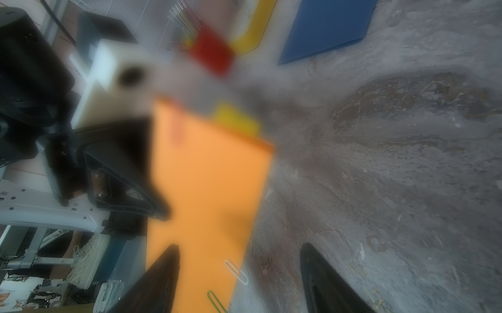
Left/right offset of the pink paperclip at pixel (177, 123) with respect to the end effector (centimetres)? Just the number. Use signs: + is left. 4.3
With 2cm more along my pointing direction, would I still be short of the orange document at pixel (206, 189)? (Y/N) Y
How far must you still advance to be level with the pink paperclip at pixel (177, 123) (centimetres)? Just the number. 5.0
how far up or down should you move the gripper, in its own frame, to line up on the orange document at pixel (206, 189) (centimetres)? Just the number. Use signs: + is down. -1.5
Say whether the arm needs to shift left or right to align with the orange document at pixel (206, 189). left
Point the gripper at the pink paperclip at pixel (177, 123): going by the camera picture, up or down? up
